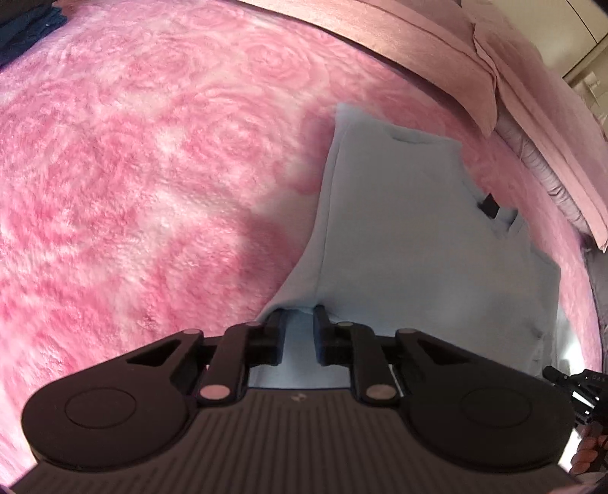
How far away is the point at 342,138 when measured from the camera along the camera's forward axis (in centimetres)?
23.2

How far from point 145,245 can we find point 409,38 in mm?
406

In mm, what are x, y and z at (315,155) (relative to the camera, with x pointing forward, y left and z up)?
(228, -15, 73)

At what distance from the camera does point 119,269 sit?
0.134 meters

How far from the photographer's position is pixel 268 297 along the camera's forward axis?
6.43 inches

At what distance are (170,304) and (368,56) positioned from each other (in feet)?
1.339

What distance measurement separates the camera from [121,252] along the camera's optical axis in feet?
0.452

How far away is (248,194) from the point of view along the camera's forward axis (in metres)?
0.189

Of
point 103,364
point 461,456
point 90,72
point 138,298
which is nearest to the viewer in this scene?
point 461,456

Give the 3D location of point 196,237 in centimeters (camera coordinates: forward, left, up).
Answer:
(16.1, 6.0, 0.4)

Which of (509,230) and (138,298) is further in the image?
(509,230)

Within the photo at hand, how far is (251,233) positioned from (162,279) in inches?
2.48

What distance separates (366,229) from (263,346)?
0.420 ft

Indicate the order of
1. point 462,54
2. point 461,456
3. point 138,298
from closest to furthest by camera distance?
point 461,456 → point 138,298 → point 462,54

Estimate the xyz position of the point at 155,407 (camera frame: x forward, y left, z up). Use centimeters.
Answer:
(5.0, 3.2, -3.7)

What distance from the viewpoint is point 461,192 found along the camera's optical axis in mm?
271

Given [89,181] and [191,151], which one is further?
[191,151]

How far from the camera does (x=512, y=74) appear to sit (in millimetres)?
314

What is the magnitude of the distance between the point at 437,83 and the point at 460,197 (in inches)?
8.66

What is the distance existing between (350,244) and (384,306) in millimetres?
48

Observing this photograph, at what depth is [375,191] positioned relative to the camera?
215mm

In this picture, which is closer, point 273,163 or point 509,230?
point 273,163

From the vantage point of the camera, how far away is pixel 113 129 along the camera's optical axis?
166 millimetres
